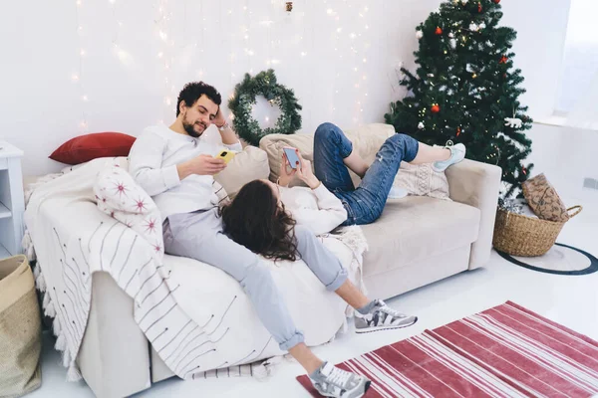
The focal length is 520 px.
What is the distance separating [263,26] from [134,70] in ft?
2.57

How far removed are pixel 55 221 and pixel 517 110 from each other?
2657mm

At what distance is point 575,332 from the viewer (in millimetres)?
2234

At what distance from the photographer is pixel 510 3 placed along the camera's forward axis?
4.04 metres

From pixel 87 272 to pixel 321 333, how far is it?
36.5 inches

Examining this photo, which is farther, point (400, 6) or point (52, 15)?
point (400, 6)

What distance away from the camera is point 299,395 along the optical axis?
1.80 meters

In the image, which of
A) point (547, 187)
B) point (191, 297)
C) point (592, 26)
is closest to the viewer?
point (191, 297)

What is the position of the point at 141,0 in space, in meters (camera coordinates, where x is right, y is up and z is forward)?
(-0.75, 0.95, 2.49)

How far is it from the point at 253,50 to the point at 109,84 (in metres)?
0.82

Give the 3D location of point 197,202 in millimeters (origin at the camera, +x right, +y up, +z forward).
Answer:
(-390, -13, 2016)

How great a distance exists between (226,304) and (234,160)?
88 cm

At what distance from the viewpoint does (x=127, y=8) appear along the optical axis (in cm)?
246

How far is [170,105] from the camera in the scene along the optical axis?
2.69 meters

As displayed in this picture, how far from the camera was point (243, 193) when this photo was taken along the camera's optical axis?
2004 mm

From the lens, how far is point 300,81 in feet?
10.4

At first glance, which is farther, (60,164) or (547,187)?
(547,187)

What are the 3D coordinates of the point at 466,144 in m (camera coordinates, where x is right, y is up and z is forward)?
(1.06, 0.34, 3.29)

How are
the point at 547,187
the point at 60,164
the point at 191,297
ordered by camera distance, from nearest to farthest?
the point at 191,297 < the point at 60,164 < the point at 547,187

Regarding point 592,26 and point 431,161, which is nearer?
point 431,161

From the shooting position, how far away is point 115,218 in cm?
175

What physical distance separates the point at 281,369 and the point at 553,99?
363 cm

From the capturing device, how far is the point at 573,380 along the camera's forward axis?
191cm
